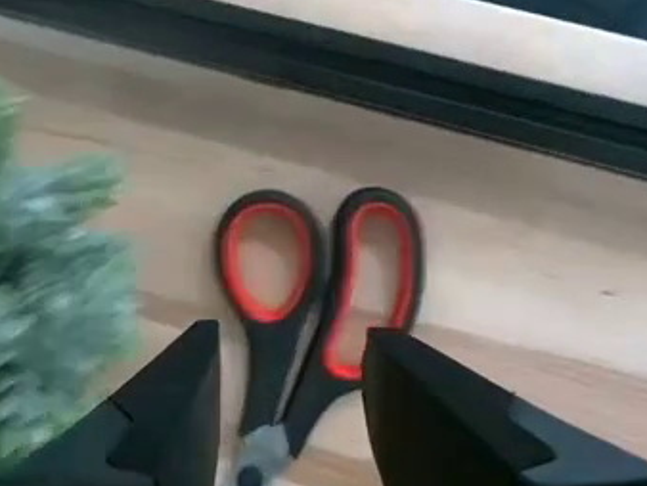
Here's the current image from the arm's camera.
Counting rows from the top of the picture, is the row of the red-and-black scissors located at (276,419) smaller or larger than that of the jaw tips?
larger

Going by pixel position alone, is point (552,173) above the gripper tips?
yes

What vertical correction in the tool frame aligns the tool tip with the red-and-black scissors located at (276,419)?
down by 7.8 cm

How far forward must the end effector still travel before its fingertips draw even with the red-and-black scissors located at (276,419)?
8.0 cm

